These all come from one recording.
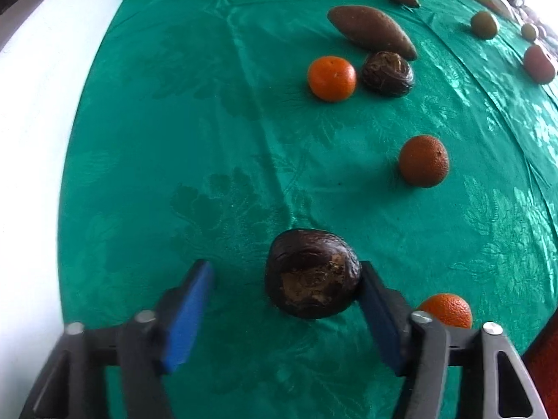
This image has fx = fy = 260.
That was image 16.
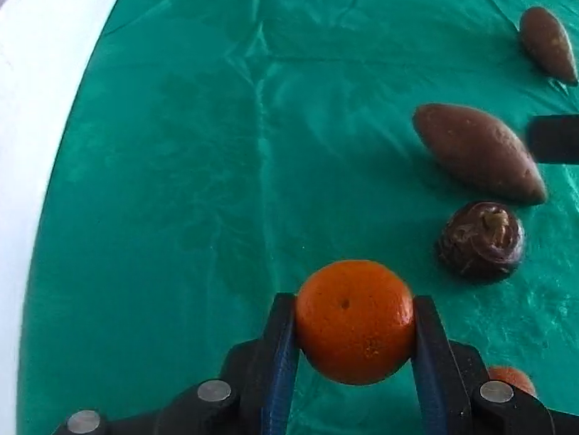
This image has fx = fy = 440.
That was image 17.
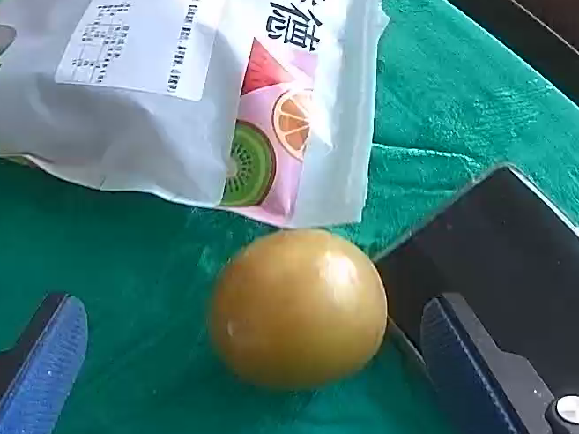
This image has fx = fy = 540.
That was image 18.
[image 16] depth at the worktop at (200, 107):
16.5 centimeters
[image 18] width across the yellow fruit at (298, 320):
4.9 centimeters
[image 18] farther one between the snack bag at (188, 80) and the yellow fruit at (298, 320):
the snack bag
